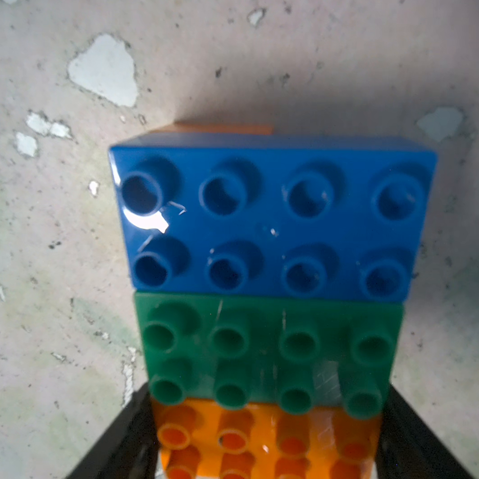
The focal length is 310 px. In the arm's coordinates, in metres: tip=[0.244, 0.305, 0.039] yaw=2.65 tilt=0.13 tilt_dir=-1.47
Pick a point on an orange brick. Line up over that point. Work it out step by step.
Orange brick: pixel (270, 442)
Spot straight below the gripper: (258, 391)
Gap right in the picture ≈ 0.004 m
Gap up in the picture ≈ -0.003 m
Picture right, in the arm's axes = (cos(yaw), sin(yaw)) = (cos(2.65), sin(2.65)) = (-0.882, 0.472)
Picture up, in the arm's axes = (-sin(yaw), cos(yaw)) = (-0.472, -0.882)
Move = gap right · picture right + gap up · picture up = 0.004 · (-0.882, 0.472) + (-0.003) · (-0.472, -0.882) = (-0.002, 0.005) m
Goal = tip + move = (0.244, 0.305) + (-0.002, 0.005) = (0.242, 0.310) m
Distance to move = √((-0.002)² + 0.005²) = 0.005 m
Already lined up (within 0.02 m)? 0.005 < 0.02, so yes
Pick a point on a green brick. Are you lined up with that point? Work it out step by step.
Green brick: pixel (270, 350)
Spot straight below the gripper: (258, 391)
Gap right in the picture ≈ 0.003 m
Gap up in the picture ≈ 0.026 m
Picture right, in the arm's axes = (cos(yaw), sin(yaw)) = (cos(2.65), sin(2.65)) = (-0.882, 0.472)
Picture up, in the arm's axes = (-sin(yaw), cos(yaw)) = (-0.472, -0.882)
Move = gap right · picture right + gap up · picture up = 0.003 · (-0.882, 0.472) + 0.026 · (-0.472, -0.882) = (-0.015, -0.022) m
Goal = tip + move = (0.244, 0.305) + (-0.015, -0.022) = (0.229, 0.283) m
Distance to move = √((-0.015)² + (-0.022)²) = 0.027 m
Lined up (within 0.02 m)? 0.027 ≥ 0.02, so no
